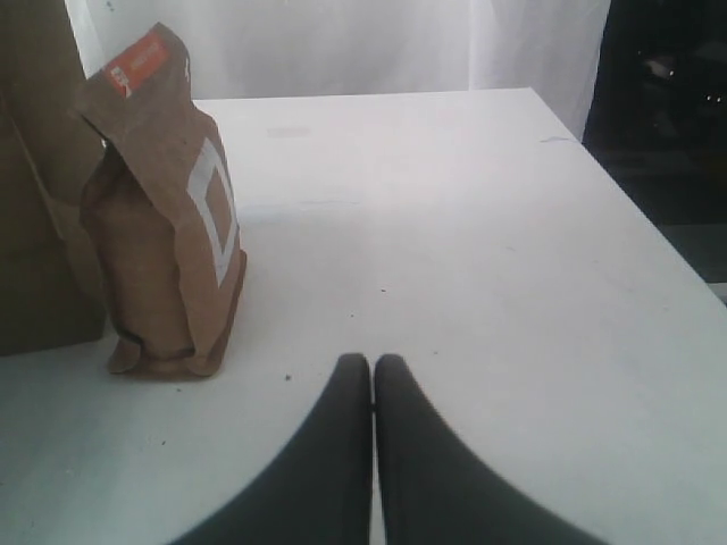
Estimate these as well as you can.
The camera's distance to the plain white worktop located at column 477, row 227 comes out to 18.5 inches.
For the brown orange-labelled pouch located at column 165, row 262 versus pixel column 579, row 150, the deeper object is pixel column 579, row 150.
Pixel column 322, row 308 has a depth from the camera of 15.3 inches.
